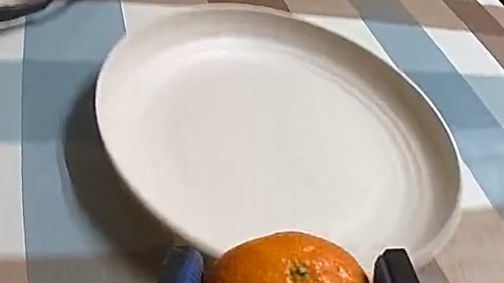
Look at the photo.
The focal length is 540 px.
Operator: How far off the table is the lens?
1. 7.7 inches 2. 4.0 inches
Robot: 1
